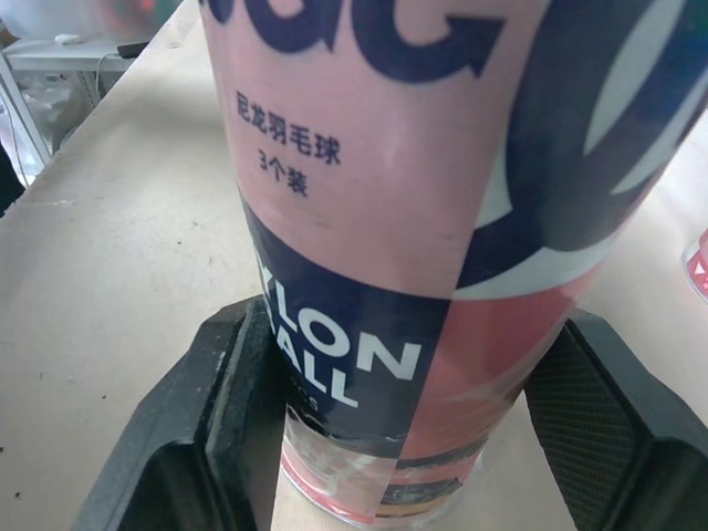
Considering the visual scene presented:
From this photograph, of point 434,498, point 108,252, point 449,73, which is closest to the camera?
point 449,73

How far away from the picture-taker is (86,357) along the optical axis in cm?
13.6

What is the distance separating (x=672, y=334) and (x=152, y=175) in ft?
0.779

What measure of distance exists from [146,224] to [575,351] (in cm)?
17.2

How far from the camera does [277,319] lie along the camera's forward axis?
6.6 centimetres

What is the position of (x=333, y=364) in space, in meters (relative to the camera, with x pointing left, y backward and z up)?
(0.003, -0.062, -0.014)

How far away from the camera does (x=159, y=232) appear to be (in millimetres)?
179

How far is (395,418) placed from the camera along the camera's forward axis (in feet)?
0.215

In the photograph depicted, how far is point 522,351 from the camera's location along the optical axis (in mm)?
61

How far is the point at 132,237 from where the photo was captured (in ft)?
0.580

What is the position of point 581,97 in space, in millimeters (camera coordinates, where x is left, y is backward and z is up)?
(-21, -40, 16)

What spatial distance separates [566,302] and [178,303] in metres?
0.133

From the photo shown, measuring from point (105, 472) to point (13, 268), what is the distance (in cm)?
14.6

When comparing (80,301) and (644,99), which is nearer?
(644,99)

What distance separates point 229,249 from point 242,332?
0.360 feet

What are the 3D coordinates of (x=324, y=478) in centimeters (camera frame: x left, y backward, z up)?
(0.6, -8.8, -4.4)

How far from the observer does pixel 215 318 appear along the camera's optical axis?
73 millimetres

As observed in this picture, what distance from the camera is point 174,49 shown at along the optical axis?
33.4 cm

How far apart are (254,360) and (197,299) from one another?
3.83 inches

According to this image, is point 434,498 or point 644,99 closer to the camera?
point 644,99

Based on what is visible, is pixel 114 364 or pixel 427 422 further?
pixel 114 364

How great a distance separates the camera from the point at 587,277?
57 mm

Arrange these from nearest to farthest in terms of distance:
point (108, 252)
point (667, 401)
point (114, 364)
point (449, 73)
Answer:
1. point (449, 73)
2. point (667, 401)
3. point (114, 364)
4. point (108, 252)
